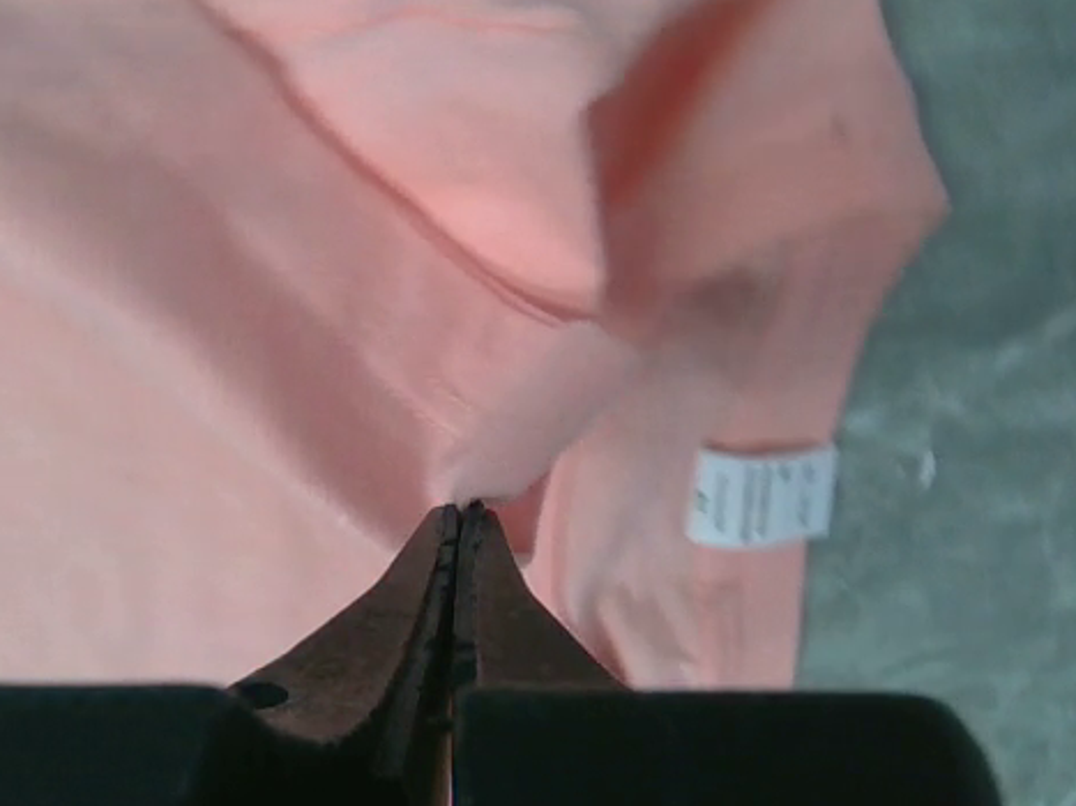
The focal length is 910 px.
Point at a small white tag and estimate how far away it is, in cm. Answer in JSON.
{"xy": [759, 496], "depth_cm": 22.3}
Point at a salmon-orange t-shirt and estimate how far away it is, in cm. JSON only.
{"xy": [88, 332], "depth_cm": 23.0}
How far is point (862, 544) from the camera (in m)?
0.229
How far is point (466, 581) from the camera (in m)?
0.110
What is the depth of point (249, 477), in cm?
24.1
